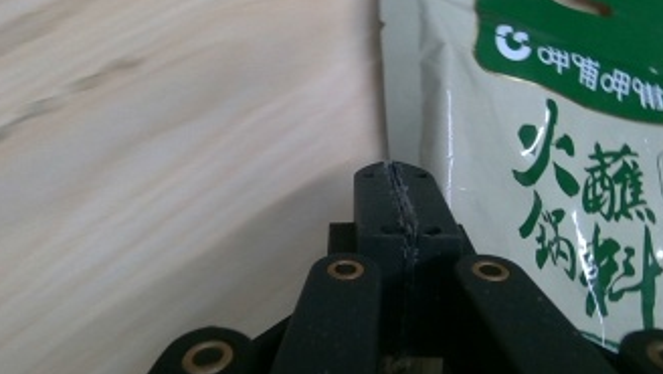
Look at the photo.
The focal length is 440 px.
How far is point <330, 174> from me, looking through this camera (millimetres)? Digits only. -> 122
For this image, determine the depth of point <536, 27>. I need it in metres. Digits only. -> 0.12
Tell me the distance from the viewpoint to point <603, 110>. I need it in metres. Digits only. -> 0.12
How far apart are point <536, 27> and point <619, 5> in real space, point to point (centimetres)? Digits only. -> 4
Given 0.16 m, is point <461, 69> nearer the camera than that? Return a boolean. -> True
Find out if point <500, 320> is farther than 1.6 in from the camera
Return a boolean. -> True
